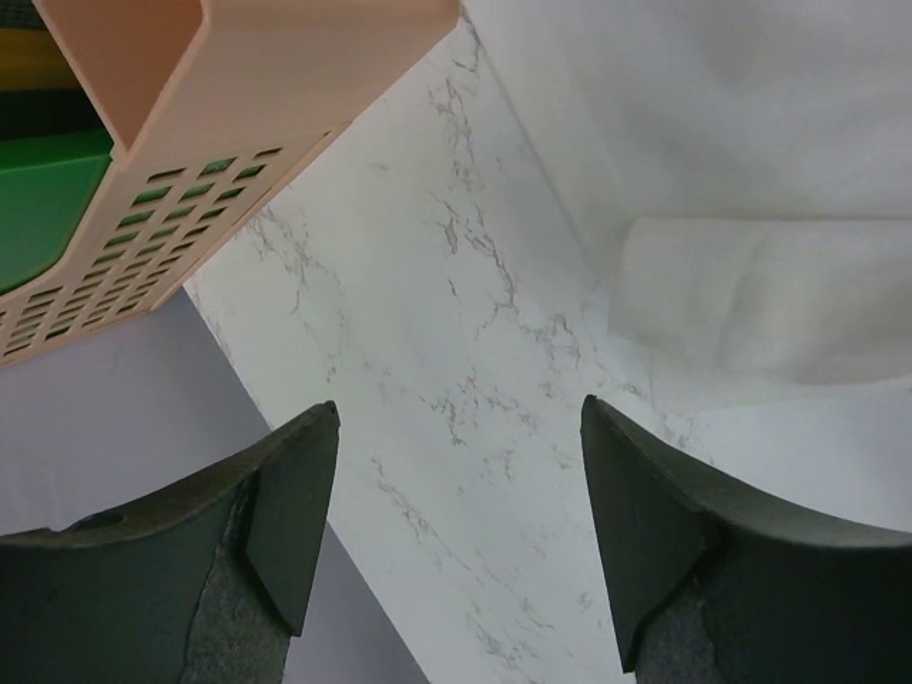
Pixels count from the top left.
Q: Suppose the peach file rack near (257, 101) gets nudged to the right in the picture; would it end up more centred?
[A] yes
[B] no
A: A
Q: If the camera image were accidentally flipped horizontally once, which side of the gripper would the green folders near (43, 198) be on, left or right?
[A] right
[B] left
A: A
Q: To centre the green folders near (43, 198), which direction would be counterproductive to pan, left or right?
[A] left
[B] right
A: B
